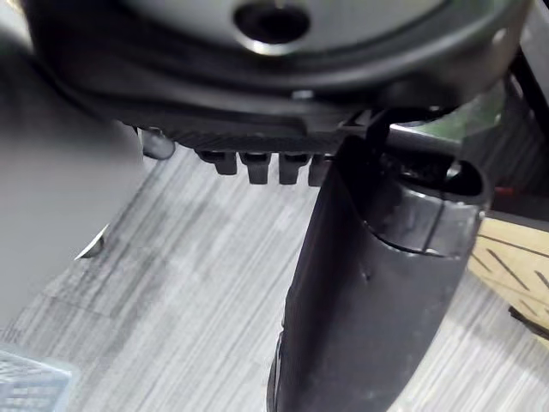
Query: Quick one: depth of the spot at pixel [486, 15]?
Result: The camera is 3.7 centimetres from the spot at pixel [486, 15].
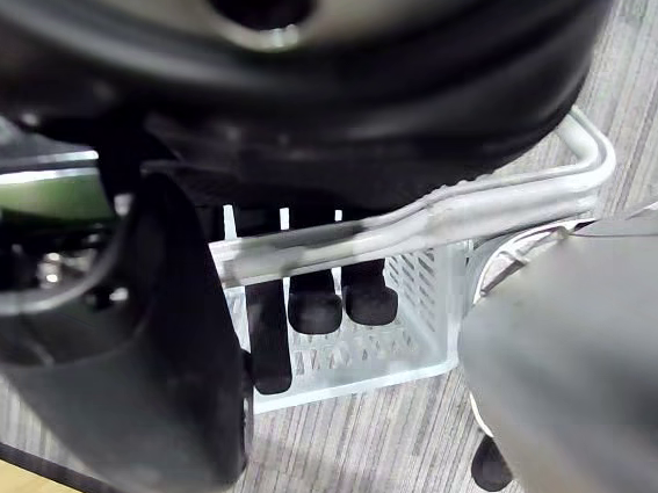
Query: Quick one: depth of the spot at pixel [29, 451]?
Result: The camera is 61.3 centimetres from the spot at pixel [29, 451].
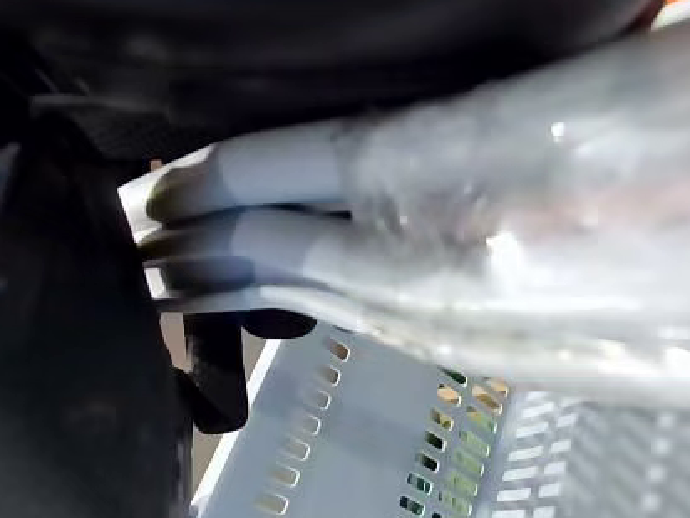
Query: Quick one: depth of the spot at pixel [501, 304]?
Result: The camera is 6.4 centimetres from the spot at pixel [501, 304].
